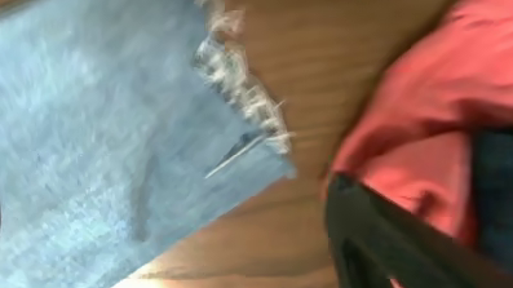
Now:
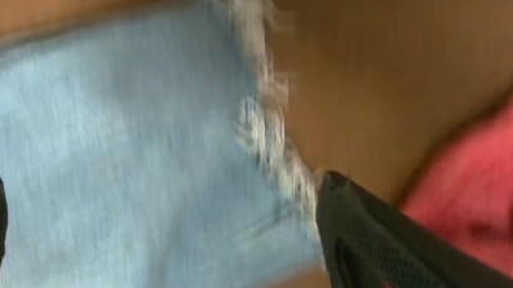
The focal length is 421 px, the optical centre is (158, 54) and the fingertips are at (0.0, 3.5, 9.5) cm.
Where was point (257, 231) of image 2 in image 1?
[228, 151]
